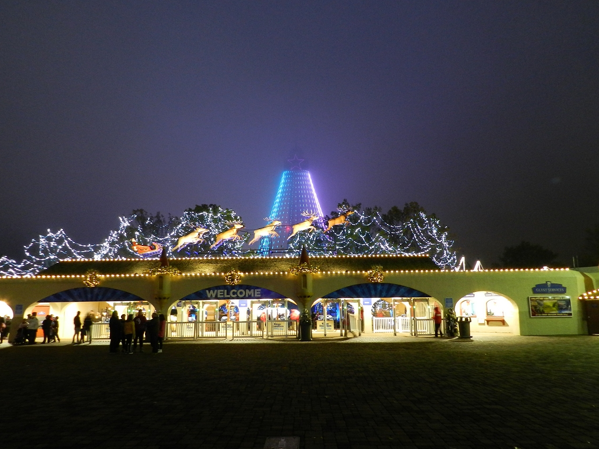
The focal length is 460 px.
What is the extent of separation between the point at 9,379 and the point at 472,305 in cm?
2246

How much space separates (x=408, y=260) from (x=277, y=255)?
7692 mm

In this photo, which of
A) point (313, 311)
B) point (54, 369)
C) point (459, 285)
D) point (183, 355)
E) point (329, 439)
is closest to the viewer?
point (329, 439)

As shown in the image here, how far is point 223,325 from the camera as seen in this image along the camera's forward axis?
22.0 meters

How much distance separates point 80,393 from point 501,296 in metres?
21.6

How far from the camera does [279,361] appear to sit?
1288 centimetres

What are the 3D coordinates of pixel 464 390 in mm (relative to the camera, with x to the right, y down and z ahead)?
(2980, 3002, 8197)

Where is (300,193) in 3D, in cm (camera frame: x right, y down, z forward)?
(8, -283, 4271)

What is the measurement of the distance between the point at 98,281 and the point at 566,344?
2054 centimetres

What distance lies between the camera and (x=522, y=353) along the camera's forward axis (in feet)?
44.9

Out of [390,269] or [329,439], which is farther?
[390,269]

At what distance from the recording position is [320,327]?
24.0 metres

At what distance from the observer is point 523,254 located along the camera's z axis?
64.4 metres

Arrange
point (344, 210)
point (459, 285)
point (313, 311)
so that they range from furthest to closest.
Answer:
point (344, 210) > point (313, 311) > point (459, 285)

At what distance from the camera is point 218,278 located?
22.5 metres

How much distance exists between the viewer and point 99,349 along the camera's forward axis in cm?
1746

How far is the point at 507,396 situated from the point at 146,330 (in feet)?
45.9

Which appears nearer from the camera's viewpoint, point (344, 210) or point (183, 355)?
point (183, 355)

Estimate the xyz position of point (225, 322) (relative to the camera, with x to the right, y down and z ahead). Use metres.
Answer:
(-3.49, 4.68, 21.63)

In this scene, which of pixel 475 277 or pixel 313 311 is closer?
pixel 475 277

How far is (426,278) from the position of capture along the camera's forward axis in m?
22.4

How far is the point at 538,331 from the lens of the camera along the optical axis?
21.8 meters

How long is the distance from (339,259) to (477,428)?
739 inches
